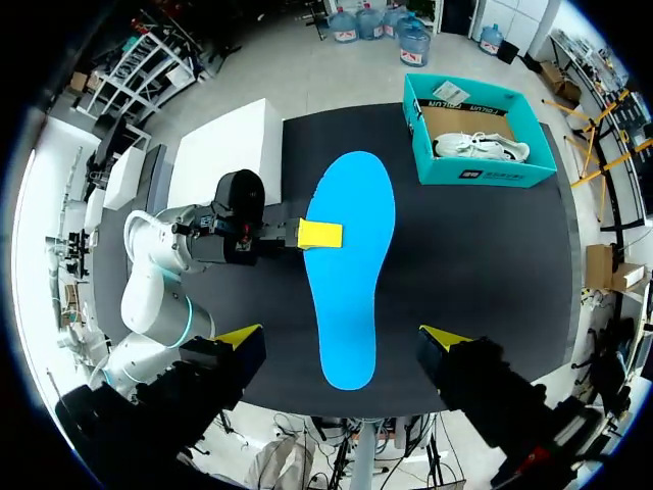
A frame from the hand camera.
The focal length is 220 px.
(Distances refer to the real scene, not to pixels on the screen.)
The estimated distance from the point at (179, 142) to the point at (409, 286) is 2.80m.
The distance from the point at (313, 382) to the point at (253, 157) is 0.64m.
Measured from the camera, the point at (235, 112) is 0.50m away.
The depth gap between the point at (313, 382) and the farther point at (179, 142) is 1.21m.
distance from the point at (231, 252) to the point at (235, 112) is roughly 0.56m
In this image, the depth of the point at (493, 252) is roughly 0.49m.
